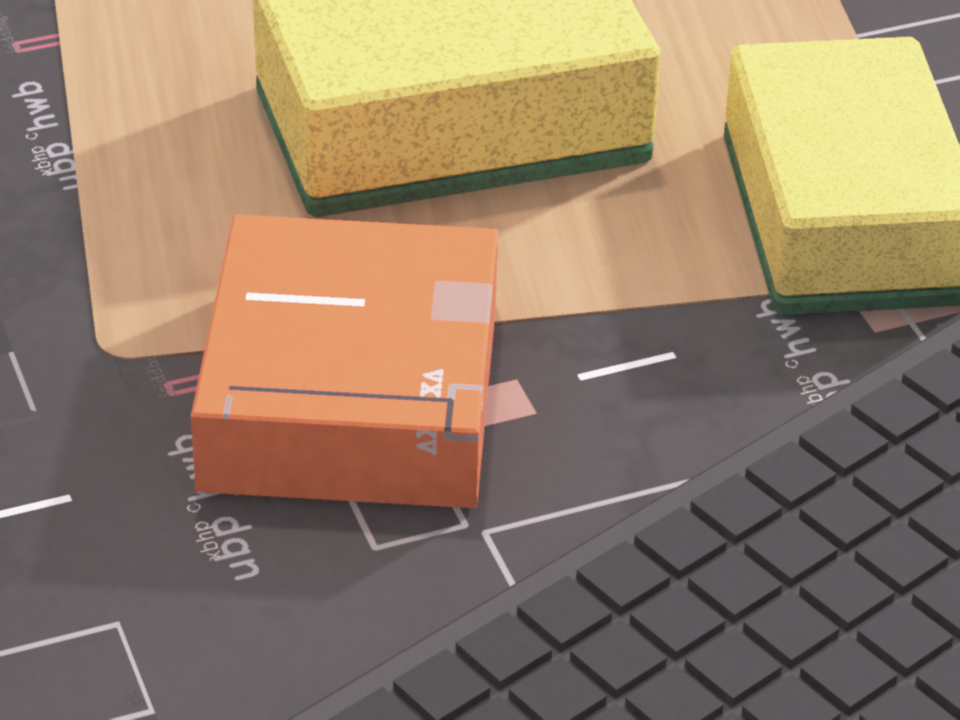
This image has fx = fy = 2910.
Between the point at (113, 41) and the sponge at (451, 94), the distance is 13.3 cm.
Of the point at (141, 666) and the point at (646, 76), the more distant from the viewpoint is the point at (646, 76).
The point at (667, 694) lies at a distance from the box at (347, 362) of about 12.9 cm.
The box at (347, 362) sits 74.0 cm from the camera.
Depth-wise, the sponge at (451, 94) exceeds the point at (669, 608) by 12.2 cm.
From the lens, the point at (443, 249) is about 77.5 cm away.
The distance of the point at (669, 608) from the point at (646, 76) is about 19.7 cm.
